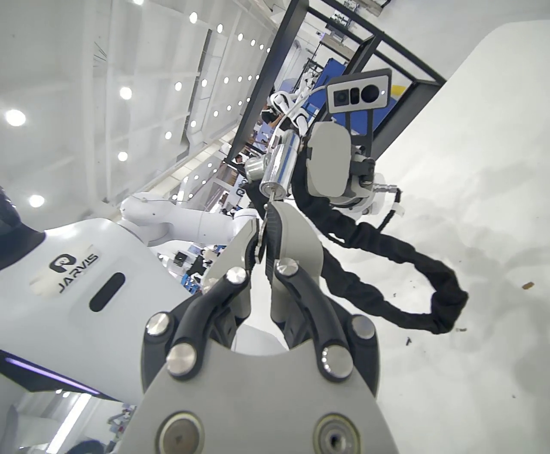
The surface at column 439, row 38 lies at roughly 189.9 cm from the camera.
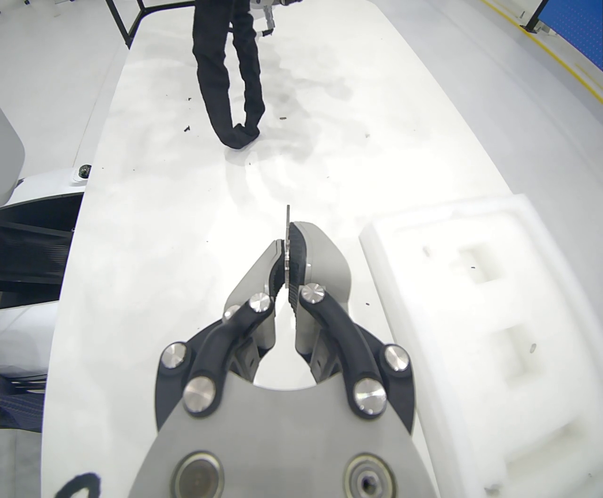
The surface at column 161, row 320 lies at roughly 23.1 cm from the camera.
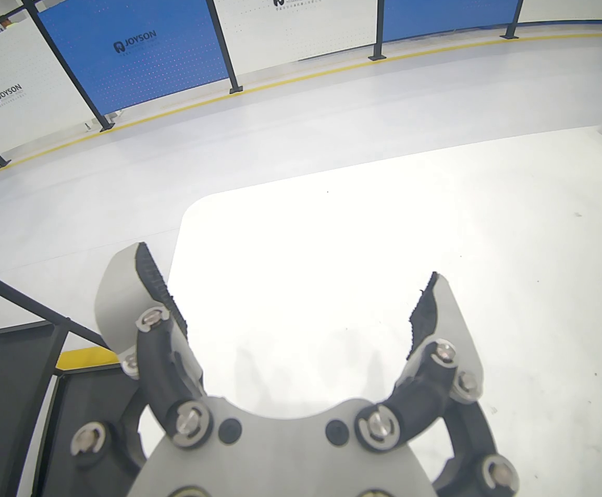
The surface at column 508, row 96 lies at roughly 170.8 cm from the camera.
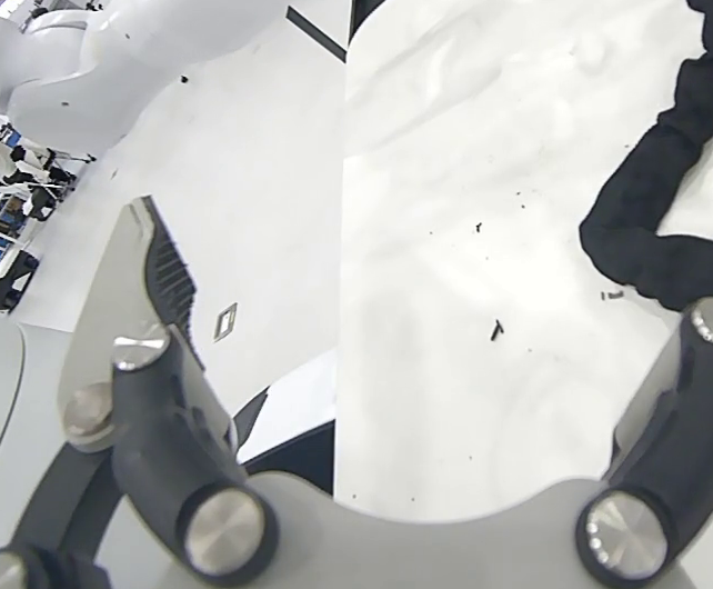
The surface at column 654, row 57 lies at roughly 27.7 cm from the camera.
